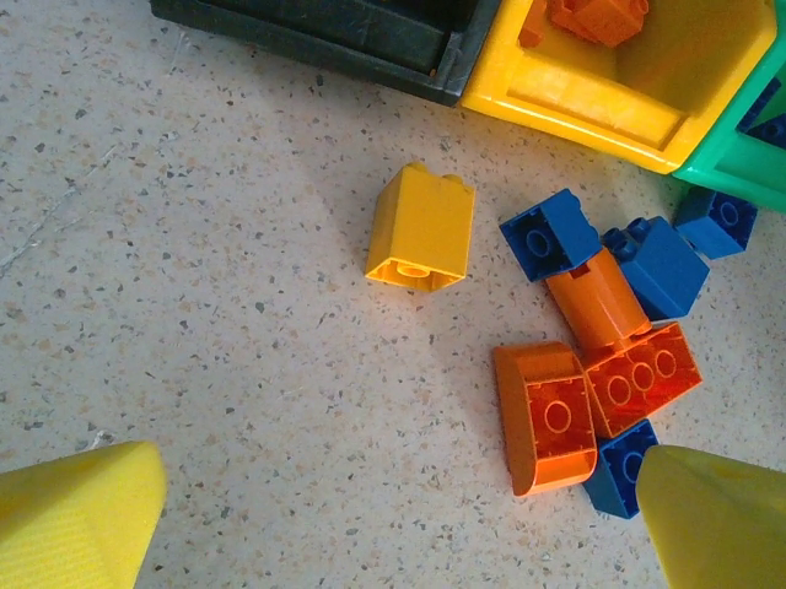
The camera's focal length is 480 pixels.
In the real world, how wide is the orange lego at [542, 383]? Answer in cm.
Roughly 3.6cm.

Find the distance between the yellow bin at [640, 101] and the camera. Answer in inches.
It's roughly 8.4in from the lens.

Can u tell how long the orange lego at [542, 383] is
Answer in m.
Probably 0.058m.

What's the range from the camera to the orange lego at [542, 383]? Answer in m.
Its depth is about 0.196m.

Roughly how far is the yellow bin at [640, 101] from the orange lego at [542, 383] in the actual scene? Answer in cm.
About 13.5cm.

